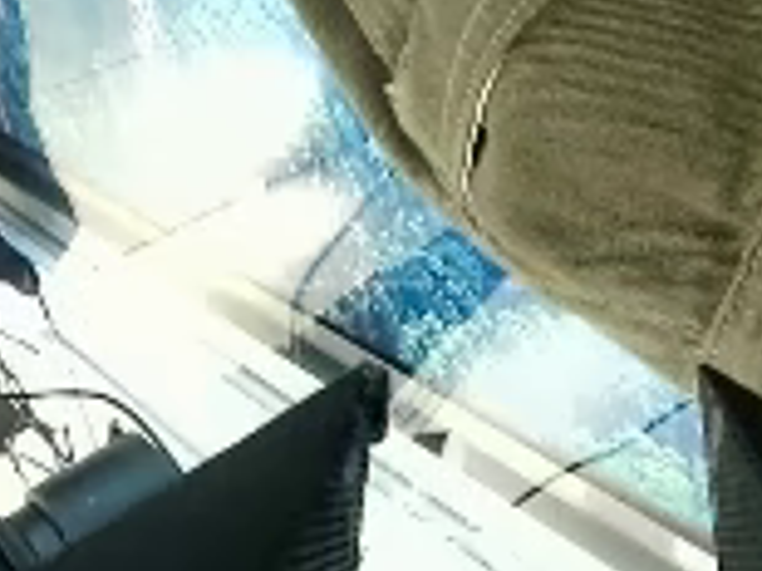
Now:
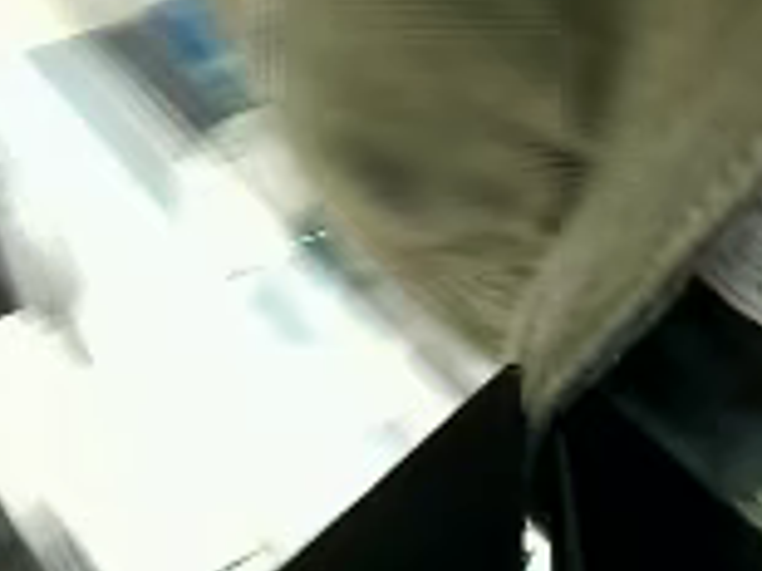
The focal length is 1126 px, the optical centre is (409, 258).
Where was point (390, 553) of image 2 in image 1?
on the gripper
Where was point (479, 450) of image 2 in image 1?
on the gripper
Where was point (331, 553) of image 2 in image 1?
on the gripper
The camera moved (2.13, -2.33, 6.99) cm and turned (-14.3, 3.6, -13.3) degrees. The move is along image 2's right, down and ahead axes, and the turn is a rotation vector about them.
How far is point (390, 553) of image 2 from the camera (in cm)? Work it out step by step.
Same point in image 1: it moves with the camera, so can't triangulate
Estimated depth ~ 10.7 cm
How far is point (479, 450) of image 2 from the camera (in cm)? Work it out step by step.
Same point in image 1: it moves with the camera, so can't triangulate
Estimated depth ~ 13.1 cm
